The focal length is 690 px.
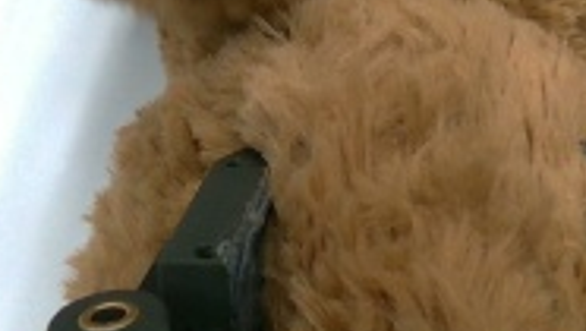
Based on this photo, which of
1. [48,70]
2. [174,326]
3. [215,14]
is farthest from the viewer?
[48,70]

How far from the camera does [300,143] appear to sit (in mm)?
95

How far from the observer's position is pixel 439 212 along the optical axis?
0.09m

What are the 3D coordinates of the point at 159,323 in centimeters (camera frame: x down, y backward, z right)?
(1.6, -7.0, -1.3)

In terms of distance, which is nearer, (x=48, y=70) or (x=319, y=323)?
(x=319, y=323)

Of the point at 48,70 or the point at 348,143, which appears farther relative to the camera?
the point at 48,70

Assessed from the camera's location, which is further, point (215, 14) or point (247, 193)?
point (215, 14)

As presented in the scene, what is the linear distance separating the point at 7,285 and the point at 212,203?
0.16m

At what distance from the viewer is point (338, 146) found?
9.2 cm

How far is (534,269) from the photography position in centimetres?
8.1

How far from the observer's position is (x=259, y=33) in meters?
0.13

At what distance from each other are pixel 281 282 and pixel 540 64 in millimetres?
52

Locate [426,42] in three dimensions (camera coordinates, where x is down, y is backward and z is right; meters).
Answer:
(-0.019, -0.102, 0.021)

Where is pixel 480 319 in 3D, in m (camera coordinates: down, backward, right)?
(0.018, -0.077, 0.022)

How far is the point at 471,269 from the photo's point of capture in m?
0.08

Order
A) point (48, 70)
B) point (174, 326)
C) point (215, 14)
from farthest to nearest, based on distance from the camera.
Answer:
point (48, 70), point (215, 14), point (174, 326)

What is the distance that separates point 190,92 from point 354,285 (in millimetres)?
53

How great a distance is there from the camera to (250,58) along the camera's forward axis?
117mm

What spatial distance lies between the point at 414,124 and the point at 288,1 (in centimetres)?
5.4

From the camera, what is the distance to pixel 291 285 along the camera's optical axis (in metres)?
0.09

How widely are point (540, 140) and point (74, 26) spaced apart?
21.9cm

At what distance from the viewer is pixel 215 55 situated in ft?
0.44
